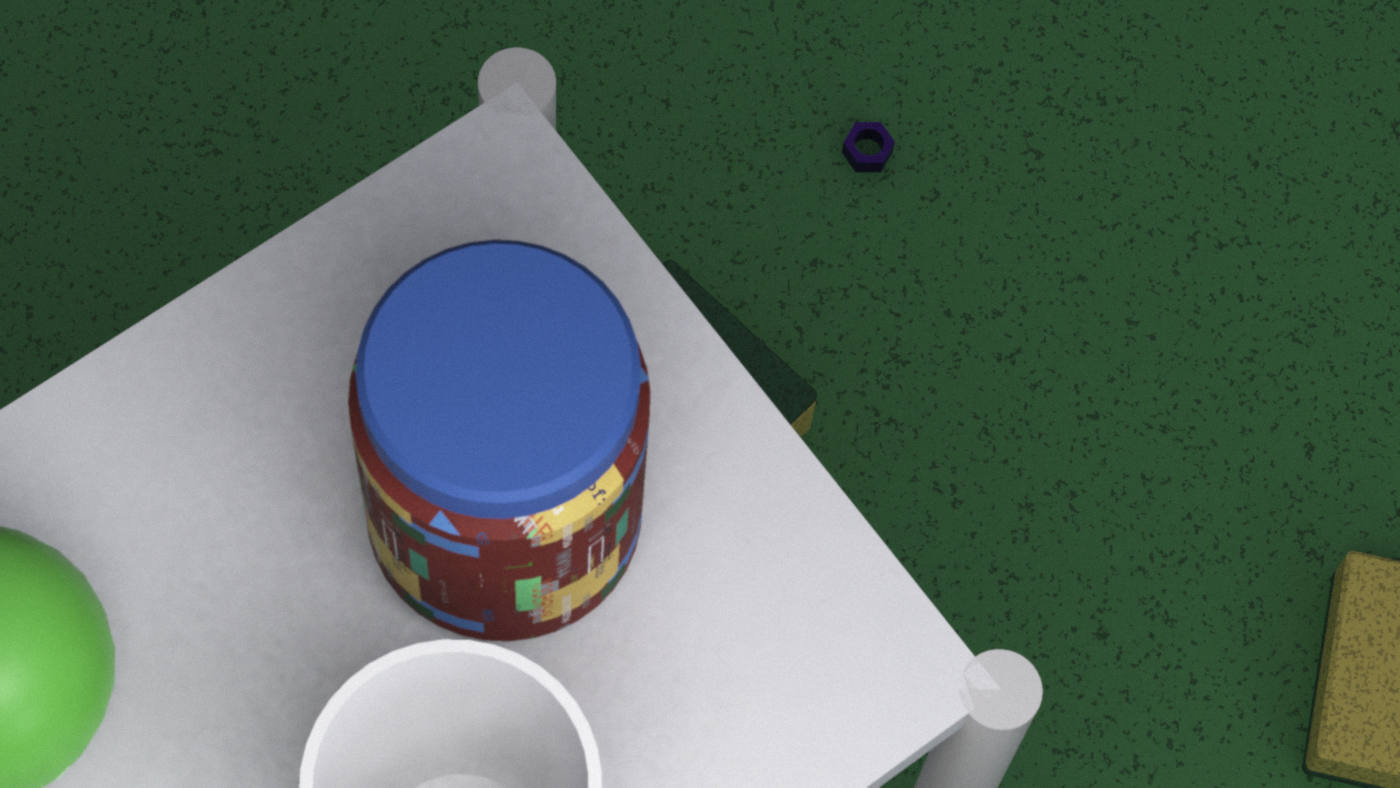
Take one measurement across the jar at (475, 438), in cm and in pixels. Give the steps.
Real size ~ 6.9 cm
Endpoints: (352, 433), (646, 447)
Size in the image = sqrt((646 - 352)**2 + (447 - 433)**2) = 294 px
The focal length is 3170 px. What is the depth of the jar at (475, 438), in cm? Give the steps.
Depth = focal length * real size / size in the image = 3170 * 6.9 / 294 = 74.4 cm
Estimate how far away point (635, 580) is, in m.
0.830
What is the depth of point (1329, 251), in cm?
135.8
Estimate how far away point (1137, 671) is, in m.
1.285
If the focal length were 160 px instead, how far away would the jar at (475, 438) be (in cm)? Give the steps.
Depth = focal length * real size / size in the image = 160 * 6.9 / 294 = 3.8 cm
